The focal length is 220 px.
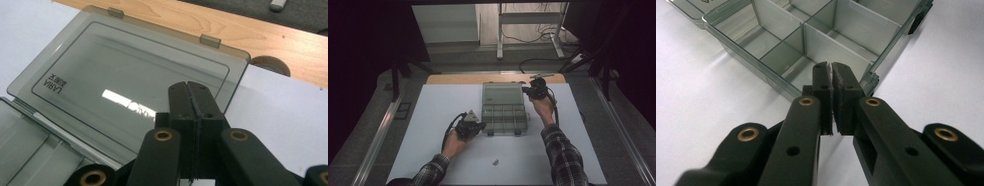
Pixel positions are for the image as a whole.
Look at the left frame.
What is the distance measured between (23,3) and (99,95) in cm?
27.2

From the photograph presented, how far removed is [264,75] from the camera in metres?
0.231

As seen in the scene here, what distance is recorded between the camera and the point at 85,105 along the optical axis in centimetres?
22.6

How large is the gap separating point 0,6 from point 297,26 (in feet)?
4.029

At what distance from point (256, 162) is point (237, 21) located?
29.2cm

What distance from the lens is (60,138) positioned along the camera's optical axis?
6.93 inches

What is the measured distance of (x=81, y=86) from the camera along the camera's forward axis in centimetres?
23.9

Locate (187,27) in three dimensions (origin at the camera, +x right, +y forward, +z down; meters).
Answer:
(0.033, 0.317, -0.094)

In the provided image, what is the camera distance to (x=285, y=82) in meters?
0.222

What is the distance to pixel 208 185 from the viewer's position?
0.179 meters

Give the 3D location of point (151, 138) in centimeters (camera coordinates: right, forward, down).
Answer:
(-0.4, 7.1, 1.5)

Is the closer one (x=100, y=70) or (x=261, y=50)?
(x=100, y=70)

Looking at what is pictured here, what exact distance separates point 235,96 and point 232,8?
1195 millimetres

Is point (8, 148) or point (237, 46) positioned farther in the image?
point (237, 46)

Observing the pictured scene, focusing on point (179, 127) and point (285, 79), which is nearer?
point (179, 127)

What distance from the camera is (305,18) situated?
113.8cm

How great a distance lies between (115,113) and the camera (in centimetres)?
21.9
